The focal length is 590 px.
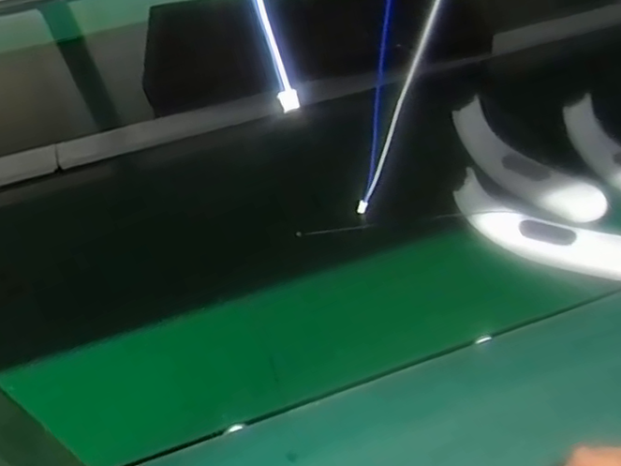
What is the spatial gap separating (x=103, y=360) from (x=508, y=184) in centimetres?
49.6

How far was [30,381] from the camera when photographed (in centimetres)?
59.6

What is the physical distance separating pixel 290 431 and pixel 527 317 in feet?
0.967

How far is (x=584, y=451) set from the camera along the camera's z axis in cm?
43.2

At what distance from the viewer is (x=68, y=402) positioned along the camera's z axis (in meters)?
0.606

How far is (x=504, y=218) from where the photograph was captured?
0.610 meters

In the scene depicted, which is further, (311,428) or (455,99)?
(455,99)

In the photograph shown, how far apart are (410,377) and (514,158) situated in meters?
0.315

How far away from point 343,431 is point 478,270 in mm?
241

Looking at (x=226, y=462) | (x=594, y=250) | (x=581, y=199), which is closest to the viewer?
(x=226, y=462)

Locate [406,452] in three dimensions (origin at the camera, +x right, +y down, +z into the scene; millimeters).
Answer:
(86, 196, 519)

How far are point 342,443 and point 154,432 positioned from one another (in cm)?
22.2

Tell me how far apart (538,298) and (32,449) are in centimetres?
48.9

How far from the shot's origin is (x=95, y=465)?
1.988 feet

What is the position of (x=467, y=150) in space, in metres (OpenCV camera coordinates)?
(0.192, -0.100, 0.704)

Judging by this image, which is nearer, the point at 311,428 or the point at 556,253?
the point at 311,428

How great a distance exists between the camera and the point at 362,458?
508 mm

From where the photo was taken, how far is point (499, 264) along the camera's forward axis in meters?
0.626

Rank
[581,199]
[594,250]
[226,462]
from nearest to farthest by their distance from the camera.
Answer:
[226,462] → [594,250] → [581,199]

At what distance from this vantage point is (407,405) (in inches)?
20.43

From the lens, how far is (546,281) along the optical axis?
24.07 inches

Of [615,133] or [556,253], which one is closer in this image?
[556,253]

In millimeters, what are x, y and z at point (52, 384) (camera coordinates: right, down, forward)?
(-257, 152, 604)
